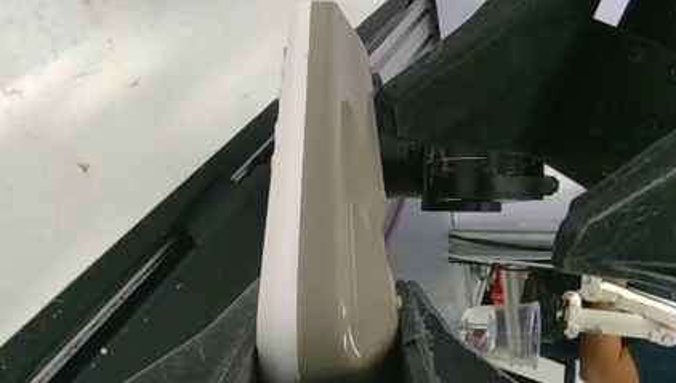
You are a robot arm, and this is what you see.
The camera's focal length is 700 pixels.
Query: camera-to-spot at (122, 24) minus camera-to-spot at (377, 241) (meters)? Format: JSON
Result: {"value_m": 0.186}
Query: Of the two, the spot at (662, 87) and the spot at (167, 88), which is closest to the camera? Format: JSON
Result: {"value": "spot at (662, 87)"}
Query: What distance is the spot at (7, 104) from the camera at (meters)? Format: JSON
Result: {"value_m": 0.257}
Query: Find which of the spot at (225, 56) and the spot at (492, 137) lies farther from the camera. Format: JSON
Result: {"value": "spot at (225, 56)"}
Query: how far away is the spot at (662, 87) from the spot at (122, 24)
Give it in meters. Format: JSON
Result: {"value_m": 0.227}
